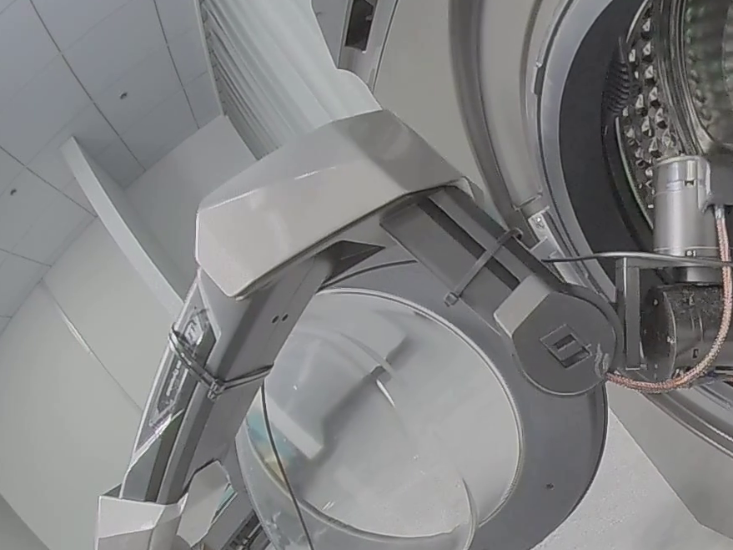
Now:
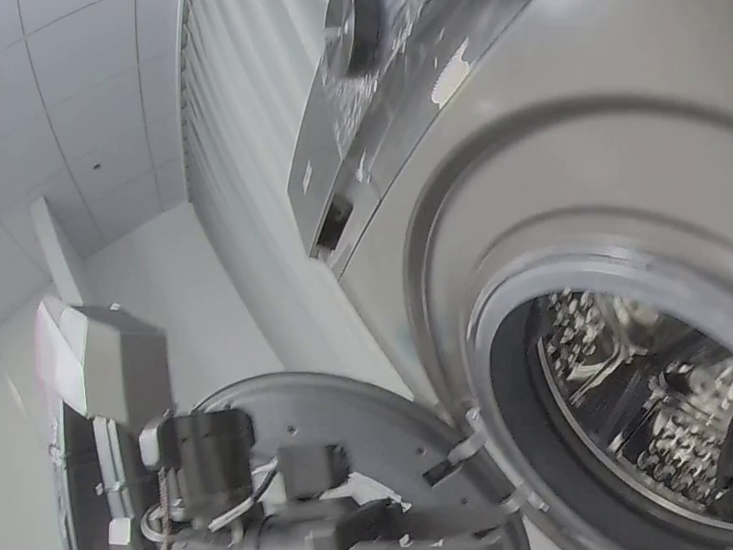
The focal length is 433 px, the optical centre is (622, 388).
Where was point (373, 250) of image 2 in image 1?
[411, 19]
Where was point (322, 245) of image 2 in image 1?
[351, 46]
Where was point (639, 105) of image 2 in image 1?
out of view
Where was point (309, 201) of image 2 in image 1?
out of view
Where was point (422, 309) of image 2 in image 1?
[473, 82]
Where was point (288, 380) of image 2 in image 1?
hidden
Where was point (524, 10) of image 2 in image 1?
out of view
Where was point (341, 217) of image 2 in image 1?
out of view
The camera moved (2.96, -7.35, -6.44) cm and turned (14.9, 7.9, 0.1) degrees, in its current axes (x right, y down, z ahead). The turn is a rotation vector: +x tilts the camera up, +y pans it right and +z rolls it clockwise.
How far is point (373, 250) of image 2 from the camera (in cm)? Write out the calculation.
In image 1: (411, 19)
Lens distortion: too large to triangulate
Depth ≈ 31.8 cm
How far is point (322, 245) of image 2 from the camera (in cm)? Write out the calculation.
In image 1: (351, 46)
Lens distortion: too large to triangulate
Depth ≈ 36.4 cm
